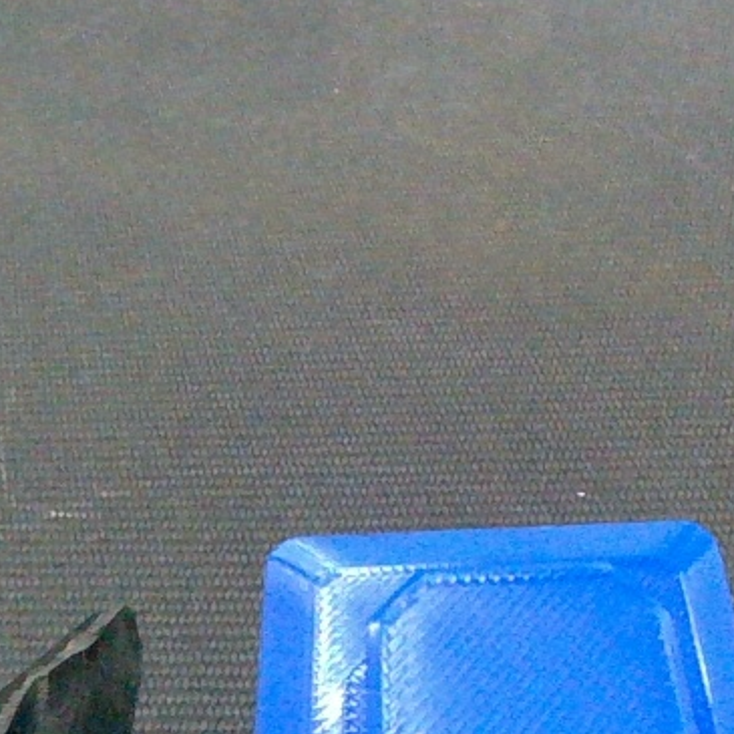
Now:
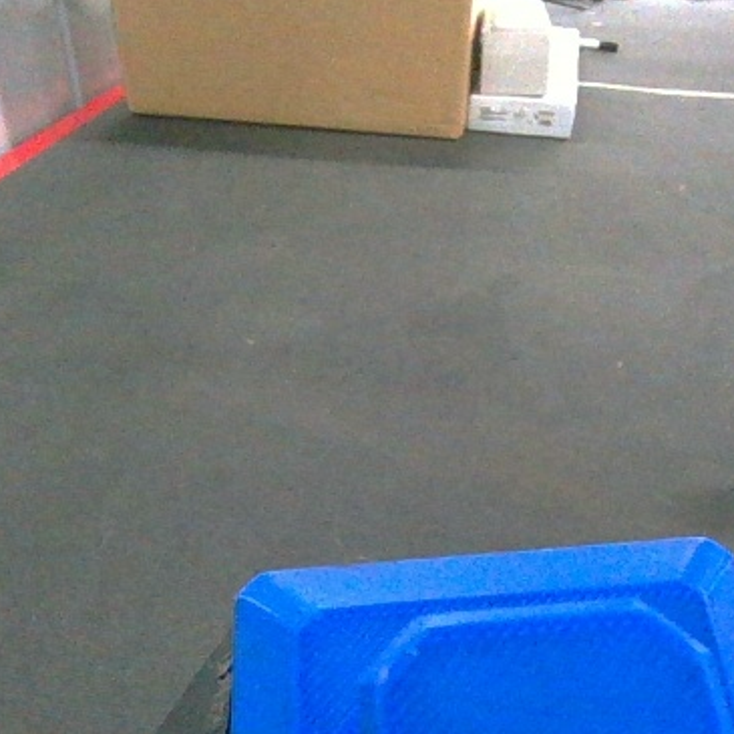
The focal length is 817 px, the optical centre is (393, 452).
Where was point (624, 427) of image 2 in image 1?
[691, 71]
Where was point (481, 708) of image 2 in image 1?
moved
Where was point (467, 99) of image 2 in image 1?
out of view
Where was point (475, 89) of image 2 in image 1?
out of view
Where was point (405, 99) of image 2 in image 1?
out of view
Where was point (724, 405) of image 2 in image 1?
out of view
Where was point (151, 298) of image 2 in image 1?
out of view
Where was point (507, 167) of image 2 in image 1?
out of view
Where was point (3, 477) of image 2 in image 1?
out of view
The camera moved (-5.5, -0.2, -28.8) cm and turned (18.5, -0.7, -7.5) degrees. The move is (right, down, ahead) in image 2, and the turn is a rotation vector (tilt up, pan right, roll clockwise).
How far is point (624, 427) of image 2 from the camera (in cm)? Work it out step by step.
Match in image 1: (691, 71)
Lens distortion: small
With the camera's turn undone = (691, 71) rotated by (-18.5, 0.7, 7.5) degrees = (705, 395)
Parallax in x = 705 − 624 = 81 px
Pixels from centre = 705 − 393 = 312 px
Depth = (focal length × move right − pixels from centre × move ahead) ÷ parallax = (817 × (-5.5) − 312 × (-28.8)) ÷ 81 = (-4493.5 − (-8985.6)) ÷ 81 = 4492.1 ÷ 81 = 55.5 cm
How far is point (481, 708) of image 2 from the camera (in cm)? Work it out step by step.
Match in image 1: it moved, so can't triangulate
Depth by eye ≈ 6.6 cm
